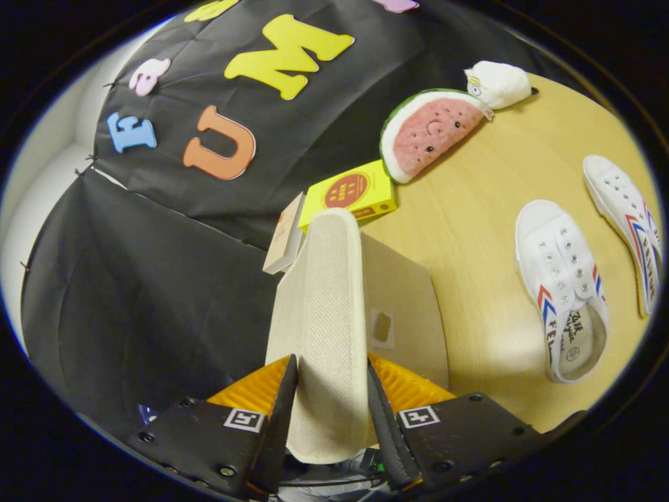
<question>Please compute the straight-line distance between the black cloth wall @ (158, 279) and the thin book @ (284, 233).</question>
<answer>Roughly 657 millimeters in a straight line.</answer>
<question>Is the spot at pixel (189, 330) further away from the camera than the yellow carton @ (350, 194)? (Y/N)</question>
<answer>Y</answer>
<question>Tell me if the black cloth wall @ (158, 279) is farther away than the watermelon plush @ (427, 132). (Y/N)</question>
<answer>Y</answer>
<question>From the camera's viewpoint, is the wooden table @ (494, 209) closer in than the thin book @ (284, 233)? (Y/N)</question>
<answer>Y</answer>
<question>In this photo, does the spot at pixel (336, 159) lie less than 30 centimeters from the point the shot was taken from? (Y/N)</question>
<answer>N</answer>
